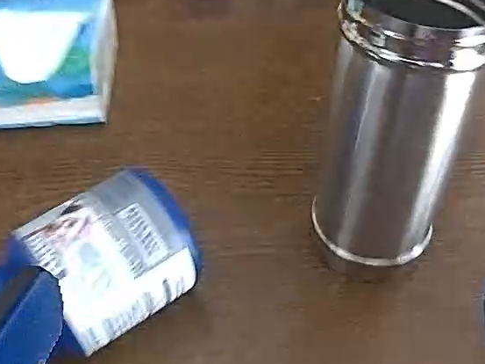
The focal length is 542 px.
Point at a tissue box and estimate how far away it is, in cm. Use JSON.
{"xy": [21, 61], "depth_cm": 28.5}
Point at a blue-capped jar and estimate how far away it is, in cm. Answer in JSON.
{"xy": [108, 255], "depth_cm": 20.6}
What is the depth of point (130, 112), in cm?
36.0
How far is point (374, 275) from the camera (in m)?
0.263
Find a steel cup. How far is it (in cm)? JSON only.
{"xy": [398, 123], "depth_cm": 20.6}
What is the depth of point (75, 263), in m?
0.199
